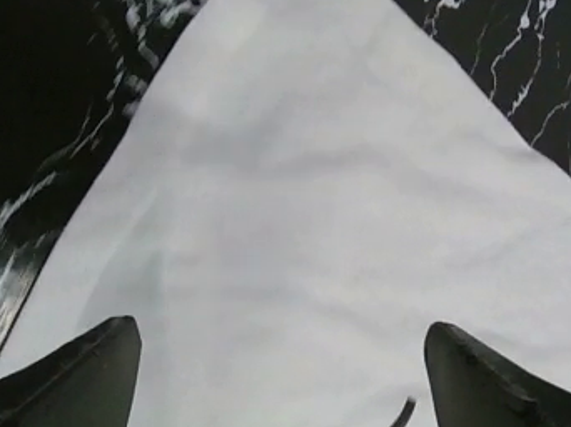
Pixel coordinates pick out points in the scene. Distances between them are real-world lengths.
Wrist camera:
Point (151, 15) lies at a distance from point (389, 307) of about 17.5 centimetres.
Looking through the camera, point (89, 89) is about 23.4 centimetres away.
Relative to point (458, 379), point (293, 256) is further back by 16.3 centimetres.
Going straight from point (458, 379) to point (540, 172) covers 27.2 centimetres.
The camera is separated from point (151, 15) by 24.2 centimetres.
The estimated depth of point (540, 172) from the camera is 36.6 centimetres.
The estimated distance from point (293, 256) to point (428, 44) is 12.1 centimetres.
